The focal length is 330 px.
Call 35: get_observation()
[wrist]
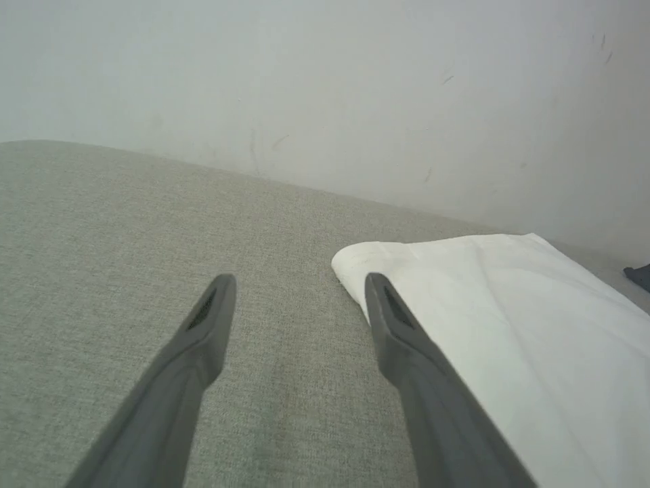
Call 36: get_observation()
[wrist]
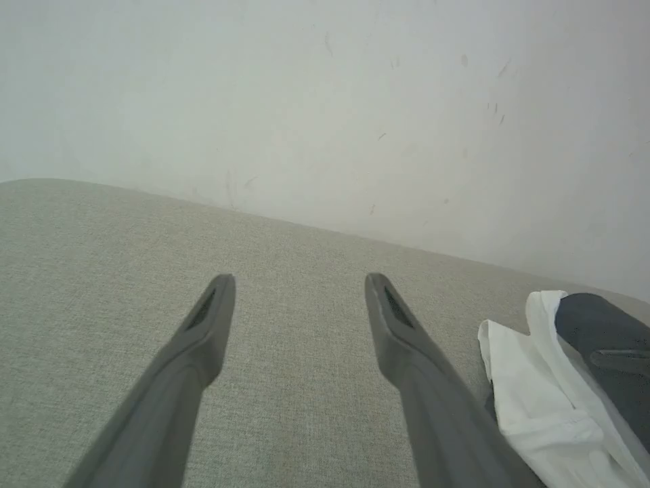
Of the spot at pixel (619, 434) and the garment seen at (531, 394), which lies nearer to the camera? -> The spot at pixel (619, 434).
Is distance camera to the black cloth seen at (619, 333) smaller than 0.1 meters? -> No.
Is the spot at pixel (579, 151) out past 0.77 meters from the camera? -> No.
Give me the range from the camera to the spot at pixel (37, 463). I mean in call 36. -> 0.162 meters.
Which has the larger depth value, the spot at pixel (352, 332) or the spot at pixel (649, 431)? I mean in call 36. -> The spot at pixel (352, 332).
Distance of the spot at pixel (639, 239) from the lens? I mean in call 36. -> 0.690 meters.
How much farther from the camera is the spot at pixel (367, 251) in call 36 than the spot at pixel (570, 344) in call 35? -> 0.195 meters.
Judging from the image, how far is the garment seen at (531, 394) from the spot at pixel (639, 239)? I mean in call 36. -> 0.686 meters.
